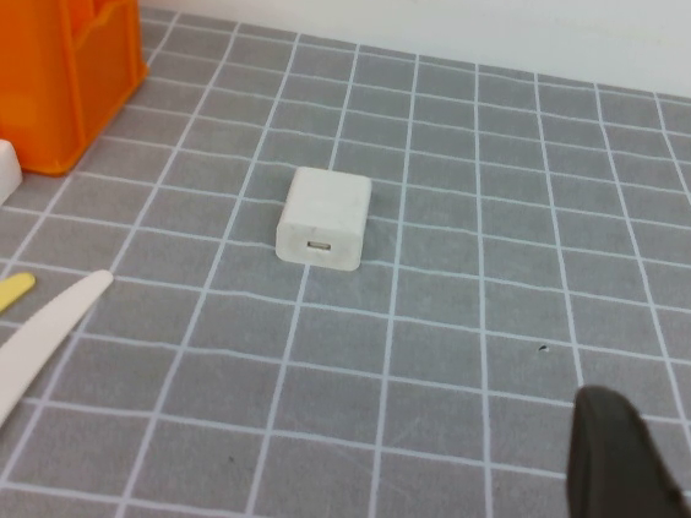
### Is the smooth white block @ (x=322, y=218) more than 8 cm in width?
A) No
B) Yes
A

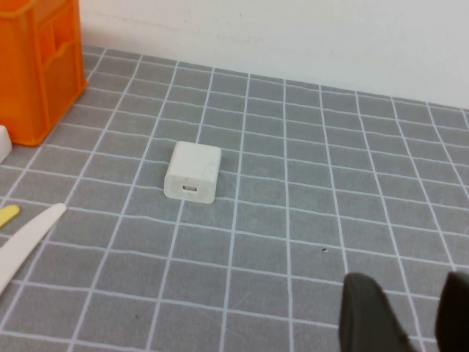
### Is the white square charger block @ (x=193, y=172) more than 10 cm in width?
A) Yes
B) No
B

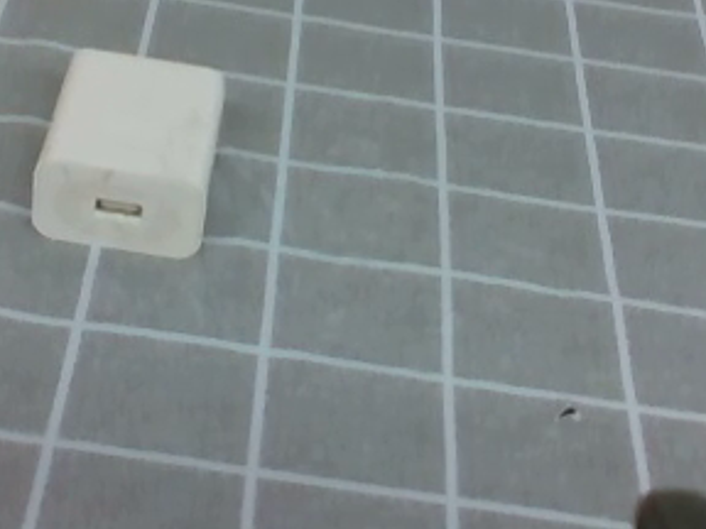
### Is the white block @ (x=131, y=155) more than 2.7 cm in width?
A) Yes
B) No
A

